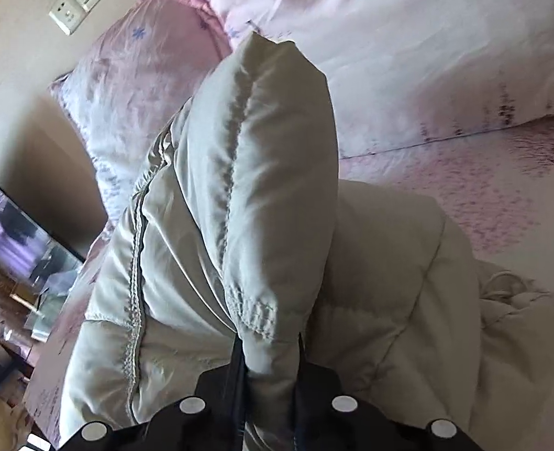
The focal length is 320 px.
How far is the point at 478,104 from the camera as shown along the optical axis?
271mm

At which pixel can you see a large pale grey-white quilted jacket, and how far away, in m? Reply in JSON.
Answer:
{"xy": [401, 278], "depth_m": 0.118}

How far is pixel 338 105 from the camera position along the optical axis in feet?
1.17

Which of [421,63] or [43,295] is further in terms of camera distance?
[43,295]

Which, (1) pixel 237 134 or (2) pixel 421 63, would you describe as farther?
(2) pixel 421 63

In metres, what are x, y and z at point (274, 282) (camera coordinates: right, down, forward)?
(-0.001, 0.016, 0.090)

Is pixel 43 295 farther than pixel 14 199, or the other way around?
pixel 43 295

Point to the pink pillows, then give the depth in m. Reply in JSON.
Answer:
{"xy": [427, 36], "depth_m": 0.245}

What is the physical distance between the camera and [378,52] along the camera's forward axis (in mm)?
285

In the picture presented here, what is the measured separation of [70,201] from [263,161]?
1105 millimetres

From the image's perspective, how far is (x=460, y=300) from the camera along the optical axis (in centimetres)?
12.1

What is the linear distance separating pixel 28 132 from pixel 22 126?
27 millimetres

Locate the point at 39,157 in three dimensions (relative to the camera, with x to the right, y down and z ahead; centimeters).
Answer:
(-74.6, -24.2, 79.8)

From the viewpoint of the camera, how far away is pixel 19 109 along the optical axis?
0.66 metres

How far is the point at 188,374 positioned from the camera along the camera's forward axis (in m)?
0.12

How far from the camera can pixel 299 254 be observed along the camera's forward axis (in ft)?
0.31

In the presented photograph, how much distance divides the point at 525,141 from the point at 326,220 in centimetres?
32.7

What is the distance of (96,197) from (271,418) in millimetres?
1007

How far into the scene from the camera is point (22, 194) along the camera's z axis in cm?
81.7
